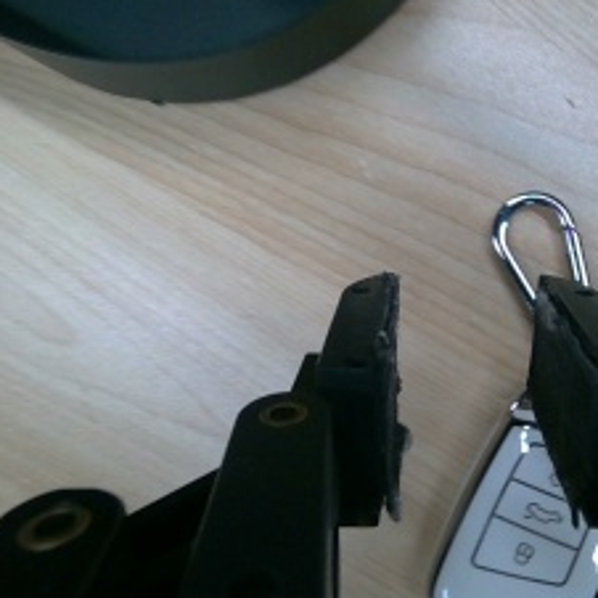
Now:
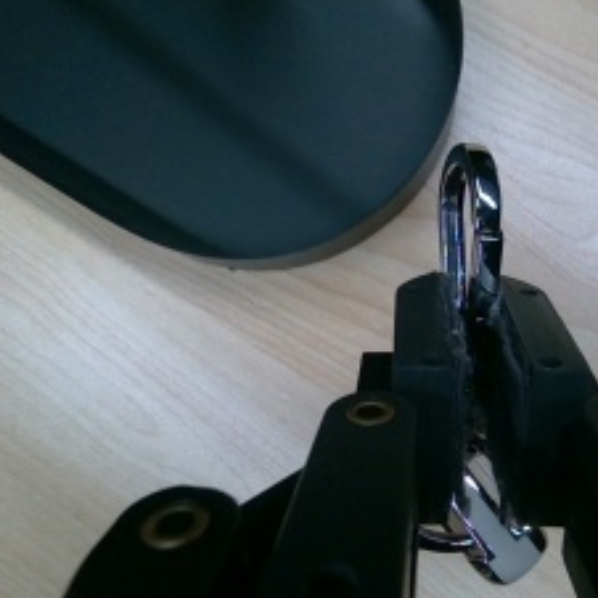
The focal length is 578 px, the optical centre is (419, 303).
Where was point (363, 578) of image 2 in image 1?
on the gripper
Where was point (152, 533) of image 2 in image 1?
on the gripper
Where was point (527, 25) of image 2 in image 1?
out of view
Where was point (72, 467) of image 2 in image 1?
out of view
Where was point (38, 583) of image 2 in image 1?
out of view
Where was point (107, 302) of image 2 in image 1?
out of view
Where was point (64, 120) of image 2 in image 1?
out of view
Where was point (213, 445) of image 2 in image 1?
[153, 354]
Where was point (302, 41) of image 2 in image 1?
out of view
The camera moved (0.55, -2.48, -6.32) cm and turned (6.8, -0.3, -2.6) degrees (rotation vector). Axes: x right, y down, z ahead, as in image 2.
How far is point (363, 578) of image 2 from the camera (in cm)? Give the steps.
Same point in image 1: it moves with the camera, so can't triangulate
Depth ~ 5.0 cm
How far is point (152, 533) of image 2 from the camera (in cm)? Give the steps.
Same point in image 1: it moves with the camera, so can't triangulate
Depth ~ 5.6 cm
